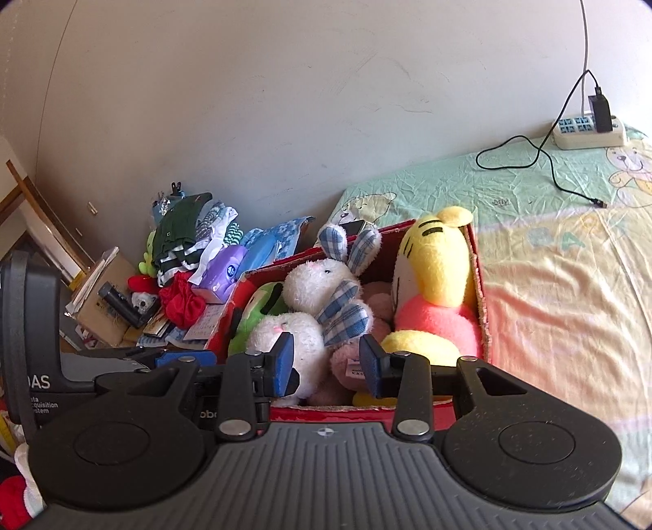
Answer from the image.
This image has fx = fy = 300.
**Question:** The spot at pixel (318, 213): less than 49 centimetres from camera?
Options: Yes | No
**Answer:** No

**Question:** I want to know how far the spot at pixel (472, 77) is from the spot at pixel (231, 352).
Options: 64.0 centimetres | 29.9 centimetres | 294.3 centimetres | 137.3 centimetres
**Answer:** 64.0 centimetres

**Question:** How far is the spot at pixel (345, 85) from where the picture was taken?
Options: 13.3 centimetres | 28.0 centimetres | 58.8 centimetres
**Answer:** 58.8 centimetres

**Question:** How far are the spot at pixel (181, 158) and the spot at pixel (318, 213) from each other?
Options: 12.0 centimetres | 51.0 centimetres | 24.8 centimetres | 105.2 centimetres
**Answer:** 51.0 centimetres

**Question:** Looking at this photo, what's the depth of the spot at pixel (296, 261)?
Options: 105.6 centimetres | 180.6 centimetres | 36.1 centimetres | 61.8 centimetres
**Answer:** 36.1 centimetres

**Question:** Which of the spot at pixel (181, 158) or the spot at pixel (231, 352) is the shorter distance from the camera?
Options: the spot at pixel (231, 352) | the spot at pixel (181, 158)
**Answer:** the spot at pixel (231, 352)

